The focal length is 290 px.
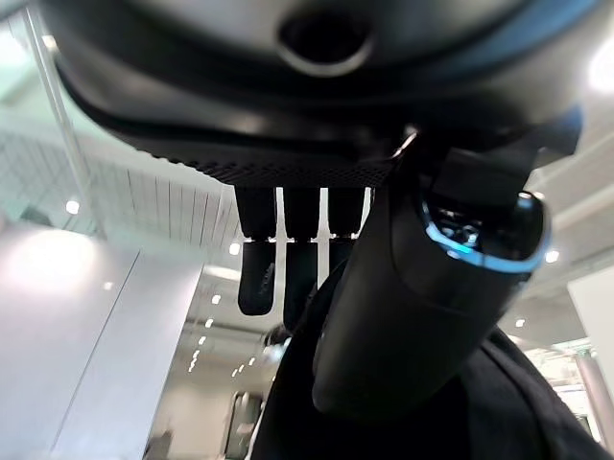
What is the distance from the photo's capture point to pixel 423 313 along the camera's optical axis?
0.062 metres

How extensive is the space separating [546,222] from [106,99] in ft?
0.302

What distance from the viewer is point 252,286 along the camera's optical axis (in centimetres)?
14.6

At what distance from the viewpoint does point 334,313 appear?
78 mm

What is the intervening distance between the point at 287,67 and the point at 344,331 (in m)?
0.059

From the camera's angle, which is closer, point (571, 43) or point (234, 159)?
point (571, 43)

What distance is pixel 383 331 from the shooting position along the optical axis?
0.067 metres

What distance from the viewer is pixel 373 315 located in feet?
0.220

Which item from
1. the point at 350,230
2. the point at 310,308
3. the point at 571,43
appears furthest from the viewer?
the point at 350,230

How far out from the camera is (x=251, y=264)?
0.145 meters

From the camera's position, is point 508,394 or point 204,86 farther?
point 508,394

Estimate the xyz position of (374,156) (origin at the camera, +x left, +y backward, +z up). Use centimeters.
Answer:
(-1.1, -6.3, 1.8)

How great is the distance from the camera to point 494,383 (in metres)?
0.074

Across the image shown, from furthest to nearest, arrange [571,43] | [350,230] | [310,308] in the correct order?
[350,230]
[310,308]
[571,43]

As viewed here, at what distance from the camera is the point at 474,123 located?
5.3 cm

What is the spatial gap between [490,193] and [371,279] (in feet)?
0.097

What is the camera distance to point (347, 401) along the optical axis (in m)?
0.083

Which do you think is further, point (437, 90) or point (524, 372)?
point (524, 372)

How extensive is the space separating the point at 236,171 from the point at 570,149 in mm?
76

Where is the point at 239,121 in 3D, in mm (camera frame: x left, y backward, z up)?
(16, -57, 24)

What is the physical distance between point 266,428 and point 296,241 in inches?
3.43

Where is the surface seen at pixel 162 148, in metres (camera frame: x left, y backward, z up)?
(0.034, -0.063, 0.020)
